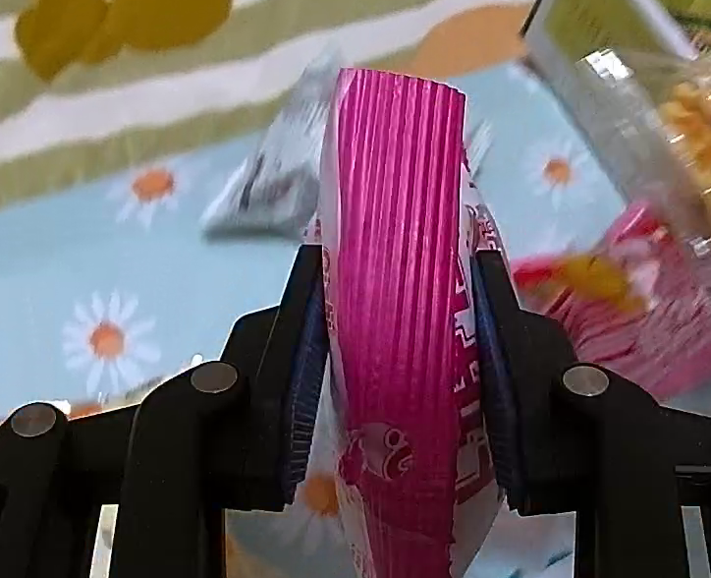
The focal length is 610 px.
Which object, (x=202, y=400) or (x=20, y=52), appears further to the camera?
(x=20, y=52)

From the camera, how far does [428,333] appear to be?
0.100 m

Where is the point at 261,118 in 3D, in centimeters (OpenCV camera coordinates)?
(-10.1, -17.7, 61.8)

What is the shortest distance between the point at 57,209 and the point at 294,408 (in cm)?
34.2

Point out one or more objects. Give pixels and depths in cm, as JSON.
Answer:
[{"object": "flat pink packet", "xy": [637, 318], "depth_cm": 30.1}, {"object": "blue daisy cloth", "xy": [87, 260], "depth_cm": 34.8}, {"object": "silver packet", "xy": [274, 181], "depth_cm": 31.4}]

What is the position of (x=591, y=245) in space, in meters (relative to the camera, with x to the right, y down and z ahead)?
(0.161, -0.025, 0.395)

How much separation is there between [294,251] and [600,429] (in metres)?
0.307

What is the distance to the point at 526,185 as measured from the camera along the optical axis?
15.99 inches

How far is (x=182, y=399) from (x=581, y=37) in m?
0.390

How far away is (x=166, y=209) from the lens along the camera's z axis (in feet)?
1.209

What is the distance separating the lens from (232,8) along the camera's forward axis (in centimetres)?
66.9

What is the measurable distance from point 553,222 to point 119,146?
42.5 cm

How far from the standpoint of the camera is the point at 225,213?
1.097 feet

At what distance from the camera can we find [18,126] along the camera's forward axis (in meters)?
0.559

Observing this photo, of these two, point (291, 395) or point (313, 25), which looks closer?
point (291, 395)

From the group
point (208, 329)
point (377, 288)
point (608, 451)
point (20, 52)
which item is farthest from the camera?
point (20, 52)

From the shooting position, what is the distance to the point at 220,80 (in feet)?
2.082

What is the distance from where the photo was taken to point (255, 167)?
318 mm
